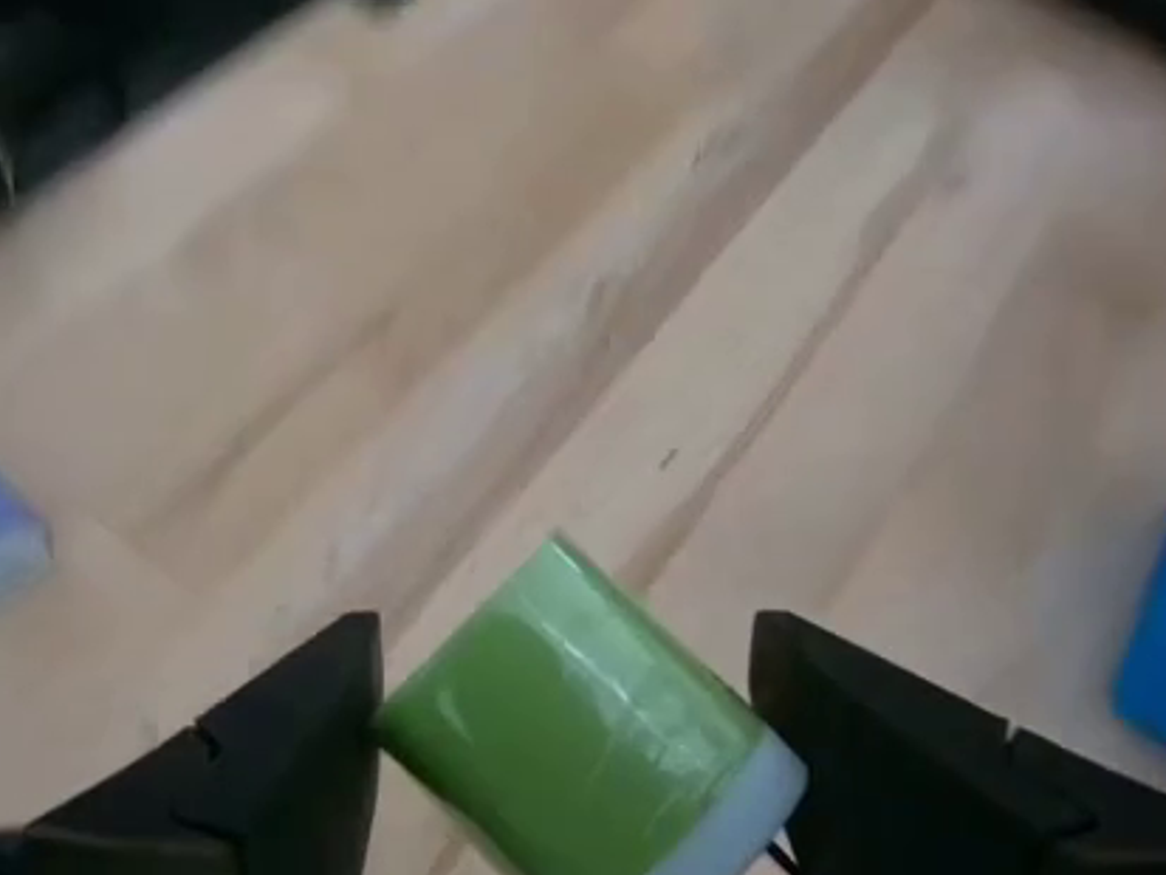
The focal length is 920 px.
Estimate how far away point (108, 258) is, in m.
0.284
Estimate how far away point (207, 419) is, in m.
0.266
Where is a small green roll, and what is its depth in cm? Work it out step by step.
Pixel: (622, 783)
Edge pixels: (494, 860), (694, 660)
Size in pixels = √((694 − 494)² + (860 − 660)²) = 283 px
Actual size ≈ 2.6 cm
Distance = focal length × actual size / size in pixels = 920 × 2.6 / 283 = 8.5 cm
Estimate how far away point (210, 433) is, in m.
0.265
